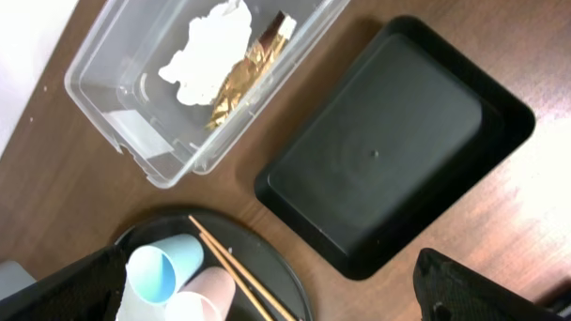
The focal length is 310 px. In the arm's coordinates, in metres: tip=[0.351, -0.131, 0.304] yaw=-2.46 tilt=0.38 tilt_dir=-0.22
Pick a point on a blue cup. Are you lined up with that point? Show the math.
Blue cup: at (181, 254)
Going straight down, the gripper lands at: (327, 146)
Error right in the picture ~ -0.185 m
Error up in the picture ~ -0.146 m
Picture right, in the arm's axes = (cos(yaw), sin(yaw)) = (cos(-2.46), sin(-2.46)) = (-0.777, -0.630)
Picture up, in the arm's axes = (-sin(yaw), cos(yaw)) = (0.630, -0.777)
Move = error right * picture right + error up * picture up = -0.185 * (-0.777, -0.630) + (-0.146) * (0.630, -0.777) = (0.052, 0.230) m
Goal = tip + move = (0.351, -0.131) + (0.052, 0.230) = (0.403, 0.099) m
Length of the move = sqrt(0.052**2 + 0.230**2) = 0.236 m
Lined up (within 0.02 m)? 0.236 >= 0.02, so no
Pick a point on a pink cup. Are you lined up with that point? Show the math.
Pink cup: at (200, 303)
Going straight down, the gripper lands at: (327, 146)
Error right in the picture ~ -0.157 m
Error up in the picture ~ -0.211 m
Picture right, in the arm's axes = (cos(yaw), sin(yaw)) = (cos(-2.46), sin(-2.46)) = (-0.777, -0.630)
Picture up, in the arm's axes = (-sin(yaw), cos(yaw)) = (0.630, -0.777)
Move = error right * picture right + error up * picture up = -0.157 * (-0.777, -0.630) + (-0.211) * (0.630, -0.777) = (-0.011, 0.263) m
Goal = tip + move = (0.351, -0.131) + (-0.011, 0.263) = (0.340, 0.132) m
Length of the move = sqrt((-0.011)**2 + 0.263**2) = 0.263 m
Lined up (within 0.02 m)? 0.263 >= 0.02, so no
